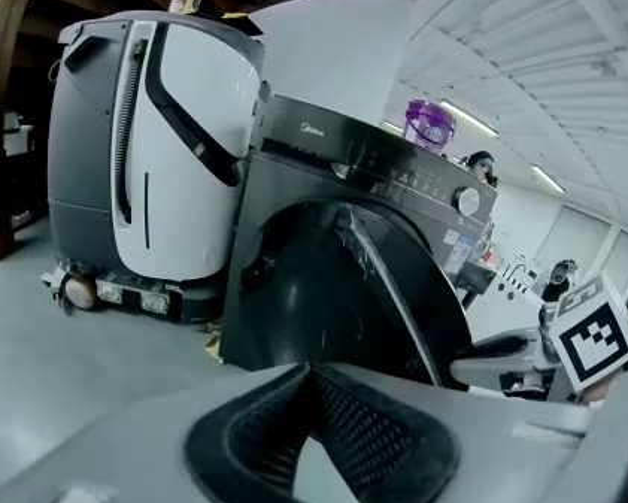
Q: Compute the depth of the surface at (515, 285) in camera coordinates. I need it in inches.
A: About 90.8 inches
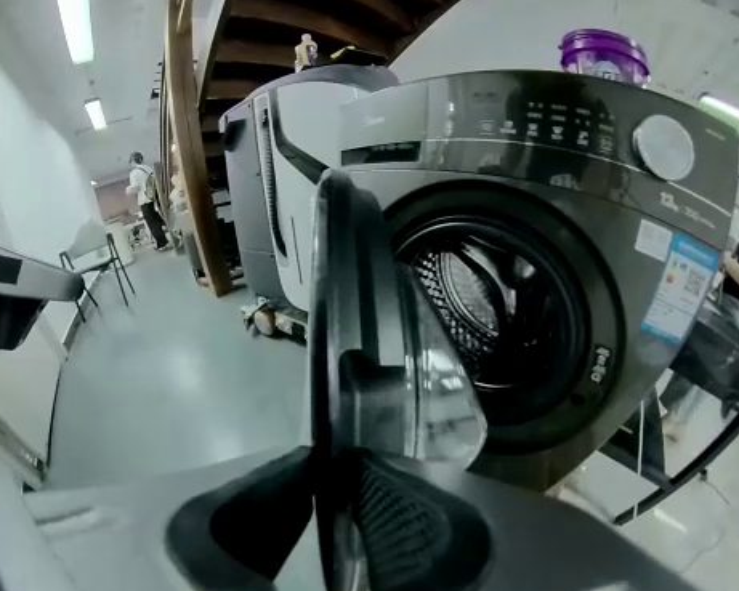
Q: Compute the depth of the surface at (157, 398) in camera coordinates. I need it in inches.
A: About 30.1 inches
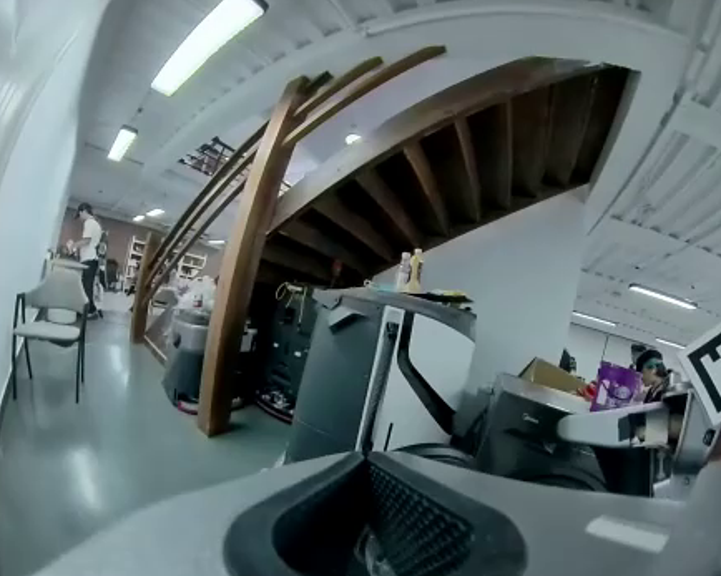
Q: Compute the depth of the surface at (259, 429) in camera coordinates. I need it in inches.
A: About 58.4 inches
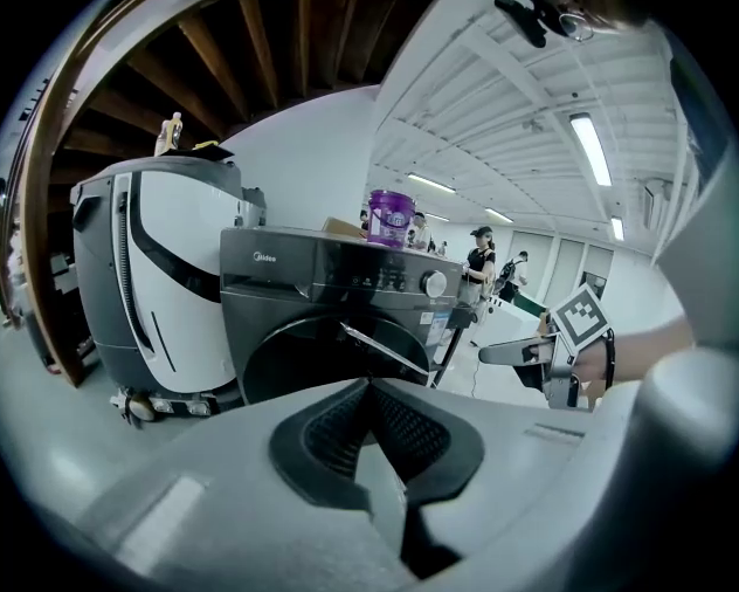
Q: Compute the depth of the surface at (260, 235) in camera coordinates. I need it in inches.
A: About 11.8 inches
